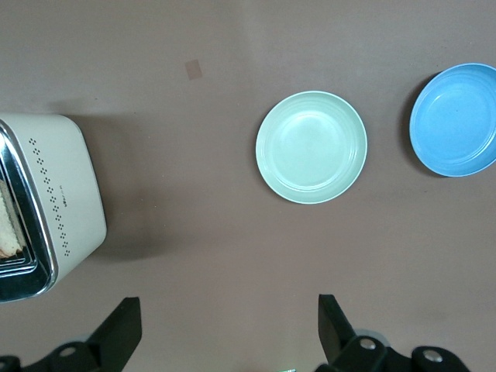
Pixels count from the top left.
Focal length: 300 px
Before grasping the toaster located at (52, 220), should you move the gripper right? no
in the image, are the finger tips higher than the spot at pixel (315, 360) yes
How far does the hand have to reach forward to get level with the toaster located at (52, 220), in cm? roughly 23.6 cm
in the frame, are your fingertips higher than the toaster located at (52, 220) no
